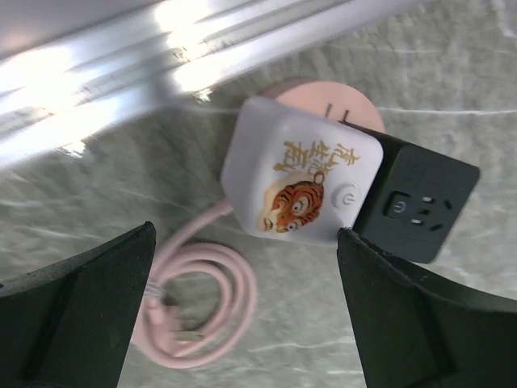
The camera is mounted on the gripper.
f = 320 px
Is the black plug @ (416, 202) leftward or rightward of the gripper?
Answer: Right
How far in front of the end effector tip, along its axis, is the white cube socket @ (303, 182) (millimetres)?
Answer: Roughly 8 mm
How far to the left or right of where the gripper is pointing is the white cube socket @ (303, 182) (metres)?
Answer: Right: 0.025 m
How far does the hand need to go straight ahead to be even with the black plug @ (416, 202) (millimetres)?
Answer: Roughly 16 mm
